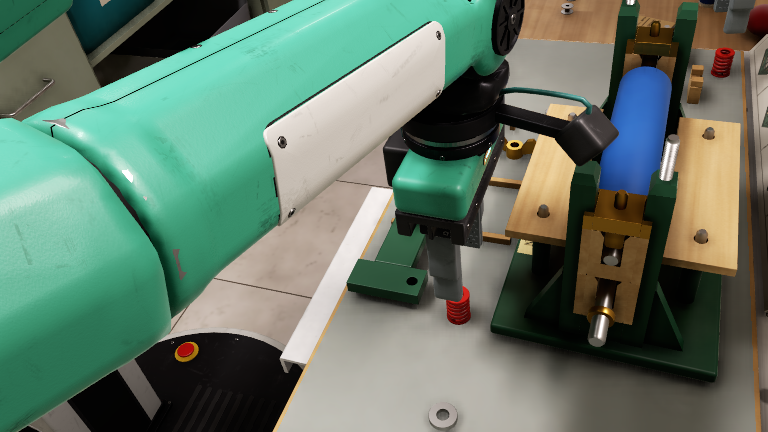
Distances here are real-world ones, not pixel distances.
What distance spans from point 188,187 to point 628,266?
1.121 feet

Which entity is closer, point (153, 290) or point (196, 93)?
point (153, 290)

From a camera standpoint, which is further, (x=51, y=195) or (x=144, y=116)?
(x=144, y=116)

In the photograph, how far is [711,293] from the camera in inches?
21.35

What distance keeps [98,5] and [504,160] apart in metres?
1.527

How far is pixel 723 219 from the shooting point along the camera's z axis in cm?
51.0

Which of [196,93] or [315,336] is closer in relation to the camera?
[196,93]

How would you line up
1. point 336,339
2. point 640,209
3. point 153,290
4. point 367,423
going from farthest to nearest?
1. point 336,339
2. point 367,423
3. point 640,209
4. point 153,290

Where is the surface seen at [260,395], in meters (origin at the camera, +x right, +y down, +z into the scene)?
(-0.228, 0.331, 1.241)

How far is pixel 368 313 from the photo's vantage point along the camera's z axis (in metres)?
0.588

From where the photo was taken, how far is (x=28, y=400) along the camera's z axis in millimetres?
173

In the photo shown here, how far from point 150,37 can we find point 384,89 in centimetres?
260.8

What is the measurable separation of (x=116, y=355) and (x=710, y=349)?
0.453 metres

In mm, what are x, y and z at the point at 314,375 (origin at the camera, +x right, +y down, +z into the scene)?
(-57, 130, 548)

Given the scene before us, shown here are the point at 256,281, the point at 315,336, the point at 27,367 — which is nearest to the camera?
the point at 27,367

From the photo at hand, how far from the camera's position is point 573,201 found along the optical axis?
1.447 ft

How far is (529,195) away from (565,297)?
9.4cm

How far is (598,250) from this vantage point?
1.493 ft

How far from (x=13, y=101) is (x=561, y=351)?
1.485 meters

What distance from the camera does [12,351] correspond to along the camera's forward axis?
0.163 meters

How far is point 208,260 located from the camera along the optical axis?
8.31 inches

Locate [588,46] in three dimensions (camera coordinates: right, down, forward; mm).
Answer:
(264, -219, 869)

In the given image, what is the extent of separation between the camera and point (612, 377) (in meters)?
0.513
